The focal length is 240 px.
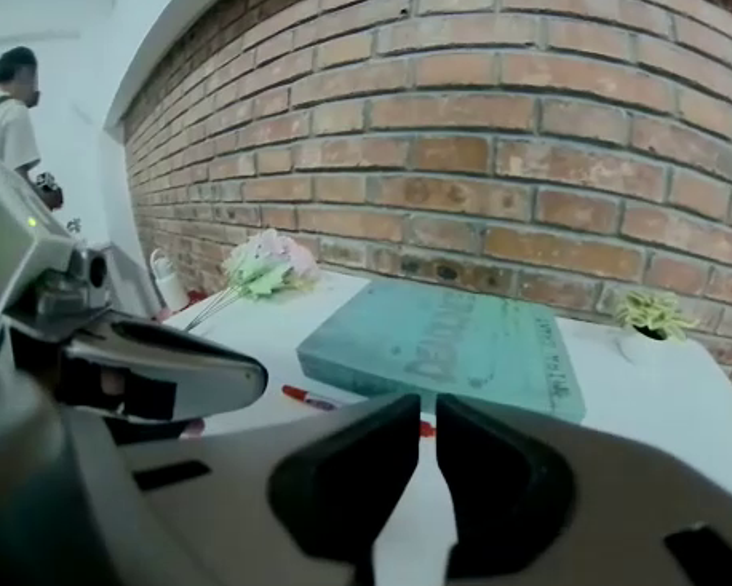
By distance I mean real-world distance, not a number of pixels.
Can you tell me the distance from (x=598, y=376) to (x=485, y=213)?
24.9 centimetres

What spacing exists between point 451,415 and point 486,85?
357mm

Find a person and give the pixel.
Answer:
(8, 110)

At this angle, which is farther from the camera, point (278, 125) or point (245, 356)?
point (278, 125)

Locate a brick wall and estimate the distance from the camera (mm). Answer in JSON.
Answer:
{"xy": [547, 141], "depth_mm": 206}

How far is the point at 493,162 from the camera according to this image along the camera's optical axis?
0.835 ft

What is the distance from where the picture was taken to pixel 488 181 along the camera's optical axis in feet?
0.880

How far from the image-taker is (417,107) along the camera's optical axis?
0.904 feet

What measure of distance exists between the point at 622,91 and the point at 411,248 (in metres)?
0.373

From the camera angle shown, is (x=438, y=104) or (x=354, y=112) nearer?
(x=438, y=104)

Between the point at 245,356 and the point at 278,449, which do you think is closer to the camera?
the point at 278,449

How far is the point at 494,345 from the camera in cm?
20.4

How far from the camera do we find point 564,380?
149mm

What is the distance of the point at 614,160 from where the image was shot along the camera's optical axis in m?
0.166

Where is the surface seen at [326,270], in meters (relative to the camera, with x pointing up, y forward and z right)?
(0.043, 0.483, -0.078)

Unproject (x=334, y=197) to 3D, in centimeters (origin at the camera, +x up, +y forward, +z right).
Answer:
(16.5, 41.0, -5.9)

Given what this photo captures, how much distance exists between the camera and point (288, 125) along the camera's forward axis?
40.2 centimetres

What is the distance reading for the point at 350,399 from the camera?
0.697 ft

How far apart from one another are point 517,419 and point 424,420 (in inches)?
5.09

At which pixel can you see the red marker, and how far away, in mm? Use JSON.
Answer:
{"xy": [307, 399], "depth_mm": 212}
